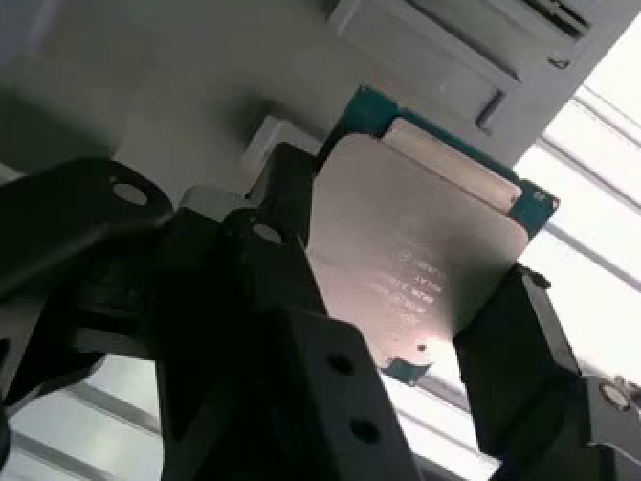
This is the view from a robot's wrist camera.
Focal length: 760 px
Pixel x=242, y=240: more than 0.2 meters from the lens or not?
No
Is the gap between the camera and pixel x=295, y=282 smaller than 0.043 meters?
No
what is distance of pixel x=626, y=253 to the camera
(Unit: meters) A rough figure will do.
It's about 0.26 meters away.
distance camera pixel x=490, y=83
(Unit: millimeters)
It's 217 millimeters away.
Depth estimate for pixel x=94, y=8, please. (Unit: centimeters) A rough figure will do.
Pixel x=94, y=8 sits about 22 centimeters away.
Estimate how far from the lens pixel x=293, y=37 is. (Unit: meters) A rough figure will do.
Estimated at 0.22 meters.
